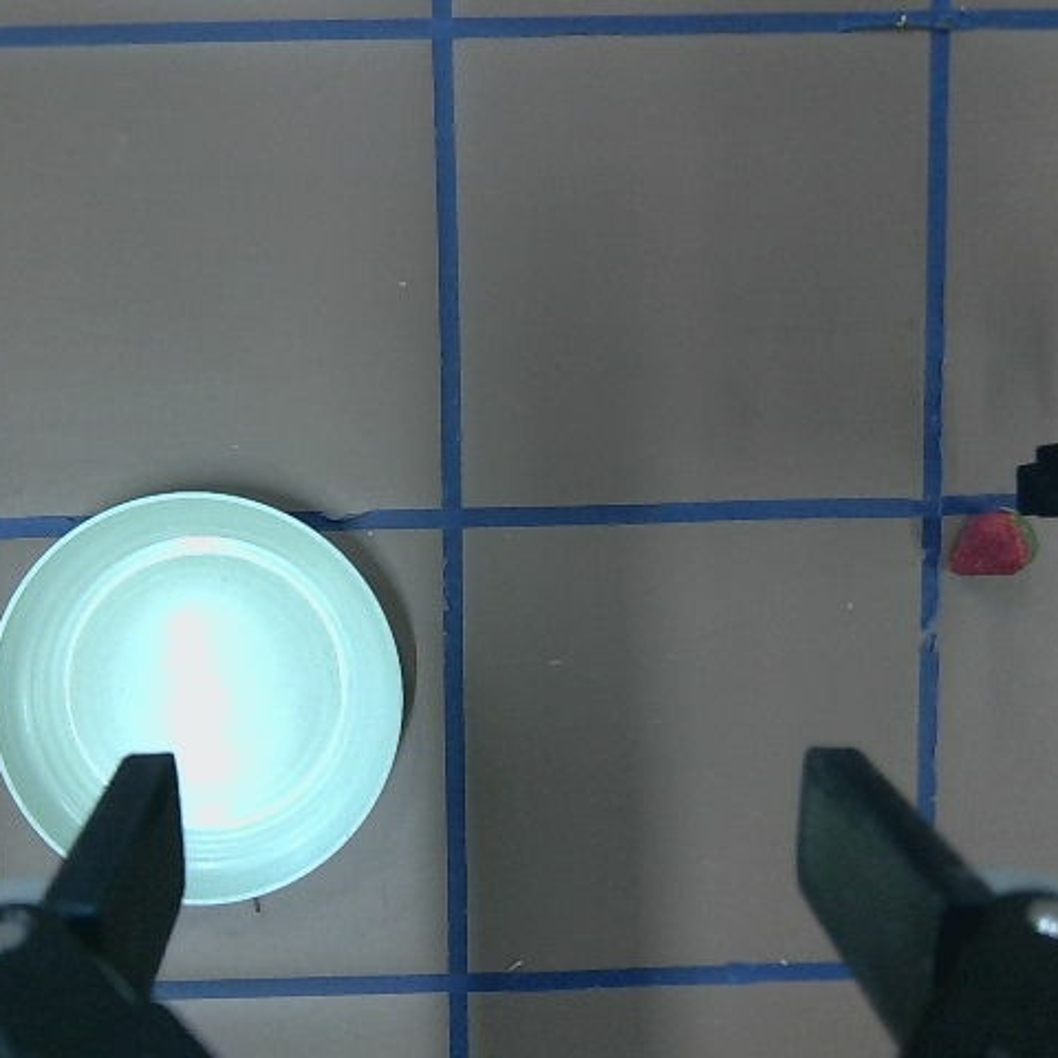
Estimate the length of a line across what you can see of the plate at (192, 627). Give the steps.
Physical span: about 19.7 cm
Opposite edges: (2, 618), (389, 767)
Apparent span = sqrt((389 - 2)^2 + (767 - 618)^2) = 415 px
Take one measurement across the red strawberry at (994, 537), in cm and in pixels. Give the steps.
Physical span: about 3.0 cm
Opposite edges: (994, 512), (994, 574)
Apparent span = 574 - 512 = 62 px
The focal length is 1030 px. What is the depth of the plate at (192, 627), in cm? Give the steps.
Distance from the camera = focal length * physical span / apparent span = 1030 * 19.7 / 415 = 48.9 cm
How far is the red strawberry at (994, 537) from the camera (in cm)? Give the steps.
Distance from the camera = focal length * physical span / apparent span = 1030 * 3.0 / 62 = 49.8 cm
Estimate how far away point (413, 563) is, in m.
0.512
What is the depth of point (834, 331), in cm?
50.5
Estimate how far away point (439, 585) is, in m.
0.512
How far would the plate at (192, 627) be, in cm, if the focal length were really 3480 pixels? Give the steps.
Distance from the camera = focal length * physical span / apparent span = 3480 * 19.7 / 415 = 165.2 cm
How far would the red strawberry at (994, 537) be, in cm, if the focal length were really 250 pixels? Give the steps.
Distance from the camera = focal length * physical span / apparent span = 250 * 3.0 / 62 = 12.1 cm
